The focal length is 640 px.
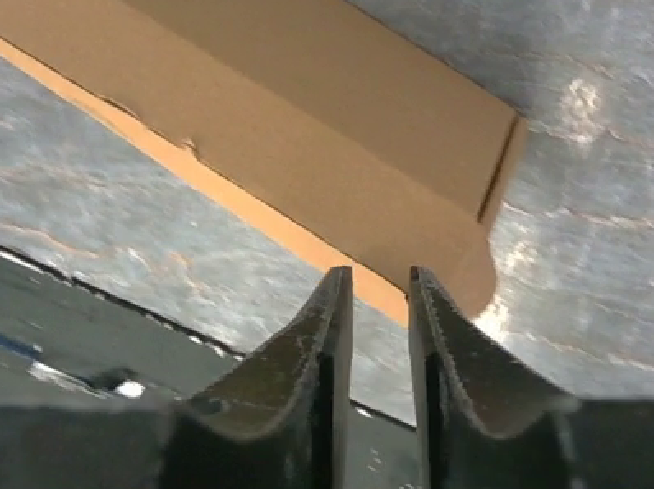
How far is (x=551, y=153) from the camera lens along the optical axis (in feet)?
0.93

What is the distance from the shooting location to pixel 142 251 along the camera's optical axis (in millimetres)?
369

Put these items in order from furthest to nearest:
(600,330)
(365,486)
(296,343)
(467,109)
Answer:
(365,486), (600,330), (467,109), (296,343)

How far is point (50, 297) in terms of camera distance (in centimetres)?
39.9

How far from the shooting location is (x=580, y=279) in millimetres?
301

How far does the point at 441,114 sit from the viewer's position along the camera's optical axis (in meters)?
0.23

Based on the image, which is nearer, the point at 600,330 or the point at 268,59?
the point at 268,59

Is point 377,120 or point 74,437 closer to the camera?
point 74,437

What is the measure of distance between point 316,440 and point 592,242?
0.26 m

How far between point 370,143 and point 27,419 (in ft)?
0.53

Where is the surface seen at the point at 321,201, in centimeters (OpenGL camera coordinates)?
(-0.1, 1.2, -18.1)

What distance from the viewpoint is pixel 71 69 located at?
184 mm

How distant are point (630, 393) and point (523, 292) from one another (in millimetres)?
75

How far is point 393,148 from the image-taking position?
0.19 metres

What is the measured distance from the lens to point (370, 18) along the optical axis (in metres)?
0.28

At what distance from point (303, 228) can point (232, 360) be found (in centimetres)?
21.4

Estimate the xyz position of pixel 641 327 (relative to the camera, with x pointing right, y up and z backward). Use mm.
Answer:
(152, -40, -300)

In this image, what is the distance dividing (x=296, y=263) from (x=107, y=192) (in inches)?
4.42

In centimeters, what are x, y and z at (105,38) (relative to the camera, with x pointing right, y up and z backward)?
(-6.3, 5.9, -18.6)

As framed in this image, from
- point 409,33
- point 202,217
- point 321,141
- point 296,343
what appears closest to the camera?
point 296,343

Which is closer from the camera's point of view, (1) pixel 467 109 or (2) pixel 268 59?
(2) pixel 268 59

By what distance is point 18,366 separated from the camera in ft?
1.38

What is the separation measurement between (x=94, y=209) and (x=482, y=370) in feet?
1.05
